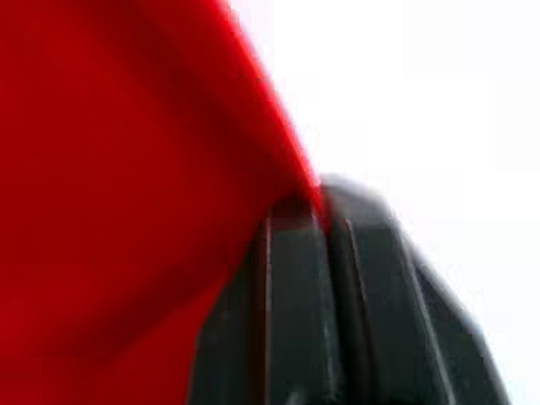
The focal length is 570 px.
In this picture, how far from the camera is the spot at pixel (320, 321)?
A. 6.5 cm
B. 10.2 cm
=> A.
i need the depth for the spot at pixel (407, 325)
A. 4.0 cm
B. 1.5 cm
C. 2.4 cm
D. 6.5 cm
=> D.
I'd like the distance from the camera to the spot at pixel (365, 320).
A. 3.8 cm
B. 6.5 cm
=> B.
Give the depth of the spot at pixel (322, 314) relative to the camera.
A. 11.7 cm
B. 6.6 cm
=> B.
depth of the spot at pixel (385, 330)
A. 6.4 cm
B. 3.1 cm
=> A.
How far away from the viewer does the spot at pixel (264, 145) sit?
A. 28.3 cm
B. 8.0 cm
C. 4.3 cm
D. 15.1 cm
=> B.
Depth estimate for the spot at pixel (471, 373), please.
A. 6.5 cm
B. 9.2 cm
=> A.
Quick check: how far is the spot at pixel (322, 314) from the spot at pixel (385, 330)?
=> 0.7 cm
